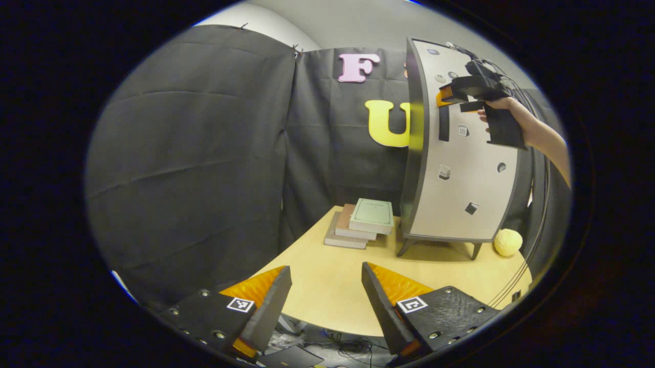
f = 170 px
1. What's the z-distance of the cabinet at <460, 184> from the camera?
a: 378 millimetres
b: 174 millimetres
a: 378 millimetres
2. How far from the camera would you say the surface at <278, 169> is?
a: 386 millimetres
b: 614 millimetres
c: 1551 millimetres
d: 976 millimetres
d: 976 millimetres
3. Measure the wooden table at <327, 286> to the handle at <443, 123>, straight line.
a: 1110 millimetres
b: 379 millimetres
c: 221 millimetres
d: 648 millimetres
d: 648 millimetres
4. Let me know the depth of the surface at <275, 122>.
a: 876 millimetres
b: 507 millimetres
a: 876 millimetres
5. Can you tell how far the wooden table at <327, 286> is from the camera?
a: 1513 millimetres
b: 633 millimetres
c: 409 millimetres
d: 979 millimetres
c: 409 millimetres
